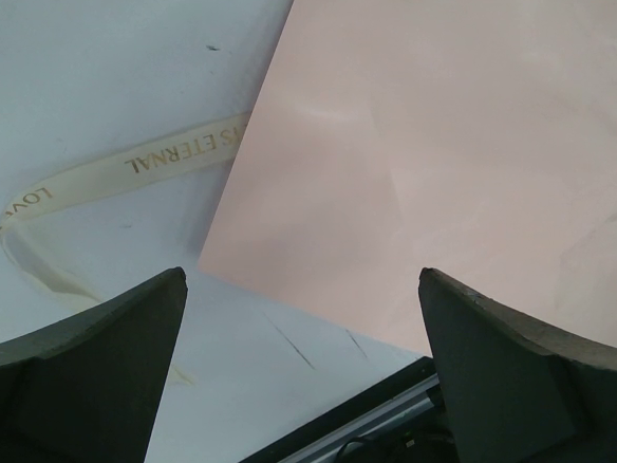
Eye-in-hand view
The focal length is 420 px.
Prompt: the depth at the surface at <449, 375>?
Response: 0.118 m

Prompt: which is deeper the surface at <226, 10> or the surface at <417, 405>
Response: the surface at <417, 405>

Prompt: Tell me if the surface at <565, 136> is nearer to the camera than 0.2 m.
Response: no

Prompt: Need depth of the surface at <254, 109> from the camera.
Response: 0.244 m

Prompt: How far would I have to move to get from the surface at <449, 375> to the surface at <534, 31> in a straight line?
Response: 0.216 m

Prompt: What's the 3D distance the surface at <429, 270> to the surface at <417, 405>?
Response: 0.232 m

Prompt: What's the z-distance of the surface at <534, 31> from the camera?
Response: 0.237 m

